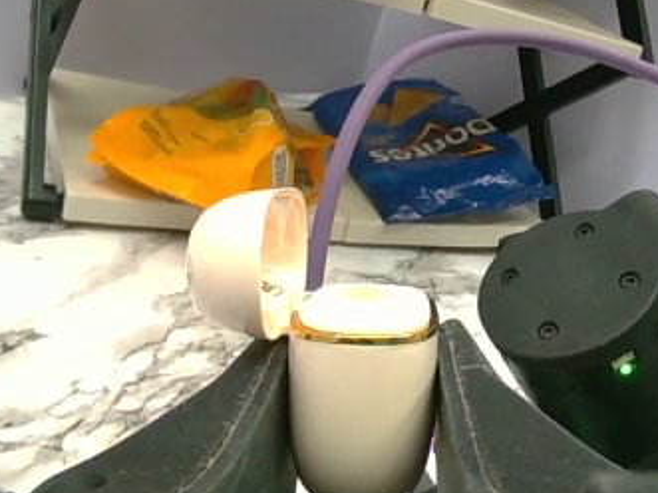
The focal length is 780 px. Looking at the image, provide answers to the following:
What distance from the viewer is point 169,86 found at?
0.860 metres

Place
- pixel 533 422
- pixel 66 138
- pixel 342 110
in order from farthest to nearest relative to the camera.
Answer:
pixel 342 110 → pixel 66 138 → pixel 533 422

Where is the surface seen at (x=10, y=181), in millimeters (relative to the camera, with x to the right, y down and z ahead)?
(-245, -50, 626)

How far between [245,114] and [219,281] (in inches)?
20.35

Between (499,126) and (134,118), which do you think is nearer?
(134,118)

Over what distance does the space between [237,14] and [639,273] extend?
72.7cm

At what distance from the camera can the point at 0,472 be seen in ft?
1.296

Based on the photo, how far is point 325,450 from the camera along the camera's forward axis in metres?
0.110

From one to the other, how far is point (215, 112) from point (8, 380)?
0.867 feet

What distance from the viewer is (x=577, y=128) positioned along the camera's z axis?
2.844 feet

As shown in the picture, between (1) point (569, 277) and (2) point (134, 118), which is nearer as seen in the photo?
(1) point (569, 277)

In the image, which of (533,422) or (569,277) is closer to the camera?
(533,422)

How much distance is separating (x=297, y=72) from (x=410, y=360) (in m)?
0.884

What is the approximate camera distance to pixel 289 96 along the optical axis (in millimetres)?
968

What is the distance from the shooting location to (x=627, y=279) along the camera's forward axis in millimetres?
211

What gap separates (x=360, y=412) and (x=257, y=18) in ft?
2.715

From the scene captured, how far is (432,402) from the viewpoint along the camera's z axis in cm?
11.4

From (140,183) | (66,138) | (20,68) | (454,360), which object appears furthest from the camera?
(20,68)

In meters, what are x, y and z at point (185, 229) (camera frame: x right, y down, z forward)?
(-0.111, -0.013, 0.627)

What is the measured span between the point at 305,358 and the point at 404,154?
679mm

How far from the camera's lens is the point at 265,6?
2.888ft

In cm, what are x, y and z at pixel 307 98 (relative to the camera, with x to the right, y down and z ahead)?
(-2.6, -18.7, 99.1)

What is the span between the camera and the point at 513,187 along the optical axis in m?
0.727
